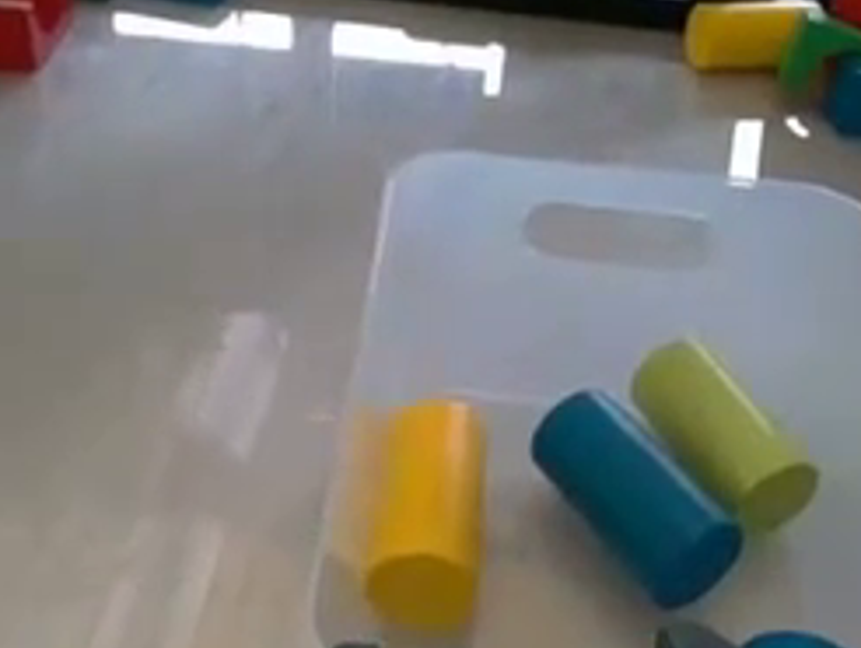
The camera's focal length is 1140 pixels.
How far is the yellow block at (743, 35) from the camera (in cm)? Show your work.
Real size ≈ 5.2 cm
Edges: (687, 35), (792, 35)
Apparent size = 792 − 687 = 105 px
Depth = focal length × real size / apparent size = 1140 × 5.2 / 105 = 56.5 cm
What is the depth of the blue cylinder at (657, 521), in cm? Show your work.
Real size ≈ 6.6 cm
Edges: (555, 407), (714, 584)
Apparent size = √((714 − 555)² + (584 − 407)²) = 238 px
Depth = focal length × real size / apparent size = 1140 × 6.6 / 238 = 31.6 cm
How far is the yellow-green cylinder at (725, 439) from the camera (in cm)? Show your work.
Real size ≈ 6.3 cm
Edges: (645, 359), (796, 510)
Apparent size = √((796 − 645)² + (510 − 359)²) = 214 px
Depth = focal length × real size / apparent size = 1140 × 6.3 / 214 = 33.6 cm
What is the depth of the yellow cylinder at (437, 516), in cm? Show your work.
Real size ≈ 2.8 cm
Edges: (377, 514), (482, 518)
Apparent size = √((482 − 377)² + (518 − 514)²) = 105 px
Depth = focal length × real size / apparent size = 1140 × 2.8 / 105 = 30.4 cm
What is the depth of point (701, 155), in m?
0.497
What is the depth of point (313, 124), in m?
0.499
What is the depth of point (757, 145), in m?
0.507
